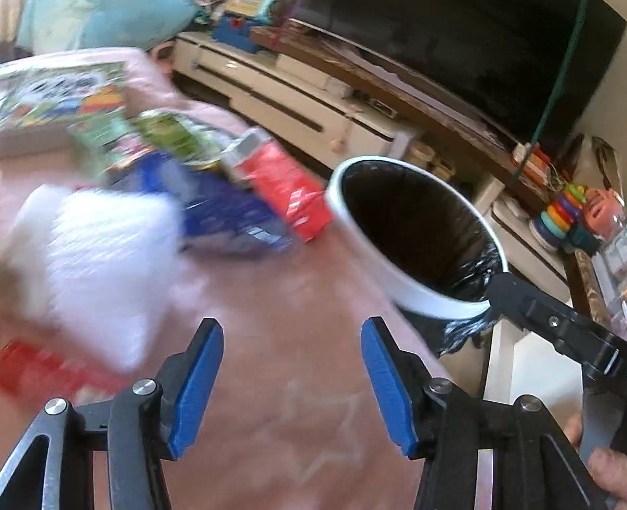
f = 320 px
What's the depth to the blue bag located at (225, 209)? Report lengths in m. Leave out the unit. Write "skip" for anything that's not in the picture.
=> 0.189
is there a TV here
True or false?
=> true
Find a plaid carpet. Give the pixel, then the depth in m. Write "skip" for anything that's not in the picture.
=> skip
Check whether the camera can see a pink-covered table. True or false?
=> true
